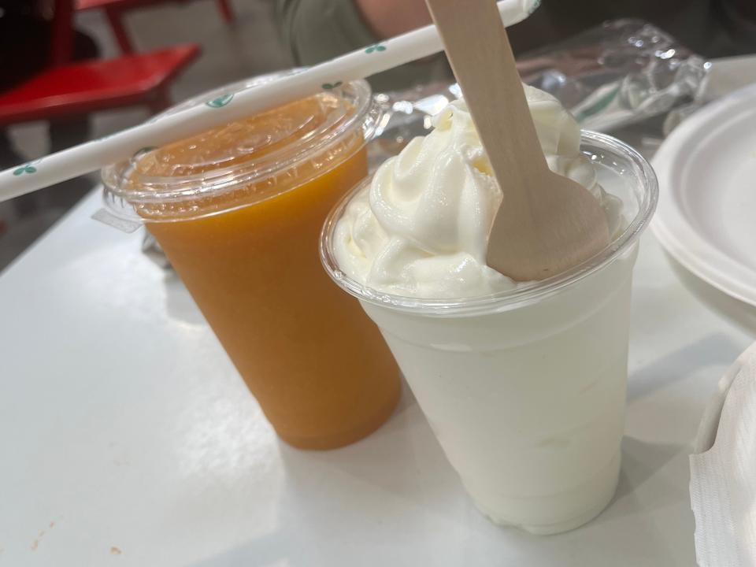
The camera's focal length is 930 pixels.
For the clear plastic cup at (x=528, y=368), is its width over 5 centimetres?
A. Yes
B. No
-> A
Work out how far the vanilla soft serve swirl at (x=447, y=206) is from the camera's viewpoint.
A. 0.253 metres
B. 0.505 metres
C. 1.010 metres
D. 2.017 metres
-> A
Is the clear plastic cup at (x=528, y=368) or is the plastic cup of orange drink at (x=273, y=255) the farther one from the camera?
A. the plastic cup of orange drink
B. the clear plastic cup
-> A
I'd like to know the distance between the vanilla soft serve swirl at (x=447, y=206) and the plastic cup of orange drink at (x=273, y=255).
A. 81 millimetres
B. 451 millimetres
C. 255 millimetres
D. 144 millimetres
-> A
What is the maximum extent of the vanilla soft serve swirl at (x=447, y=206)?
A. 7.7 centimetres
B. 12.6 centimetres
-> A
